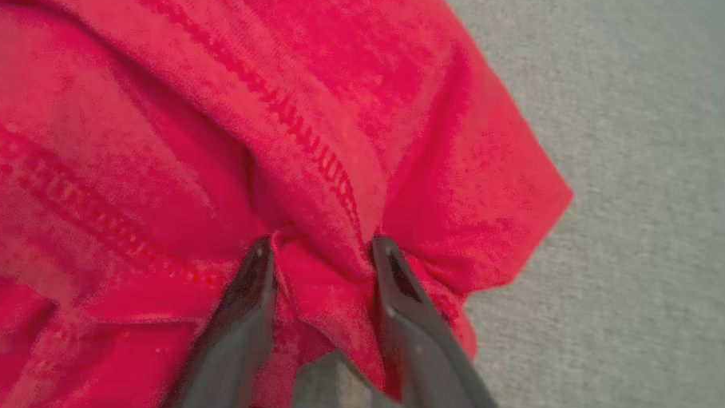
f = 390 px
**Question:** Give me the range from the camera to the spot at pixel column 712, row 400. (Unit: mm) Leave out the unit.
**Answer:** 106

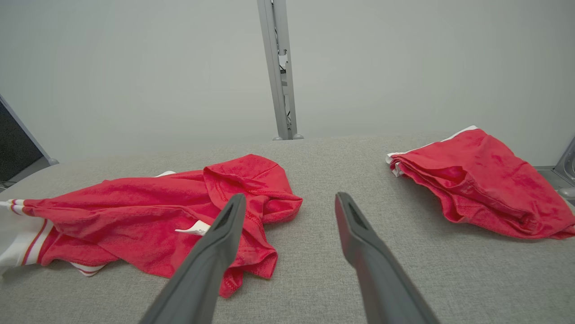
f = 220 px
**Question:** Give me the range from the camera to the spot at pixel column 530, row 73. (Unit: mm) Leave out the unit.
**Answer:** 601

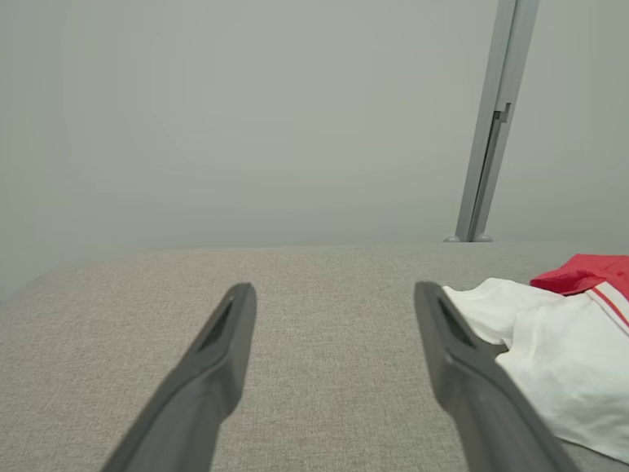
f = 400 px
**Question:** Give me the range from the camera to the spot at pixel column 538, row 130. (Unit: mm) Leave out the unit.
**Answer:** 739

